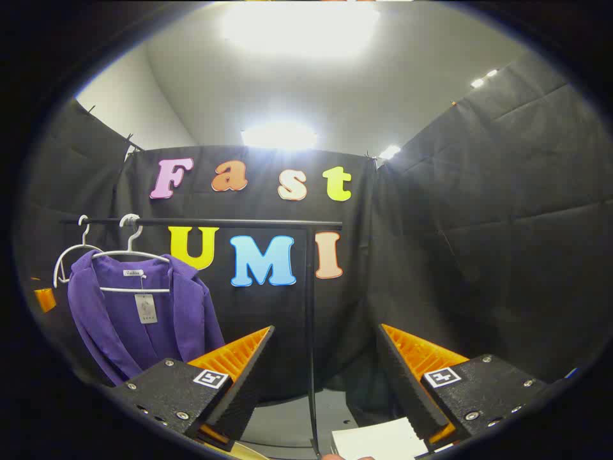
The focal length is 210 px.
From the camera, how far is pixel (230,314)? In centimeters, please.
In camera coordinates, pixel (230,314) has a depth of 101.0 cm.

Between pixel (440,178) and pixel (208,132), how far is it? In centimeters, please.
distance from pixel (208,132) to pixel (440,178) is roughly 356.4 cm

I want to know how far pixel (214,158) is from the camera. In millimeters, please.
In this image, the depth of pixel (214,158) is roughly 1198 mm.

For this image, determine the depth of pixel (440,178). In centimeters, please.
Pixel (440,178) lies at roughly 65.8 cm from the camera.

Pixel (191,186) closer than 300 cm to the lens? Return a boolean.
True

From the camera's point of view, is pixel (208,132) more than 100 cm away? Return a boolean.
True

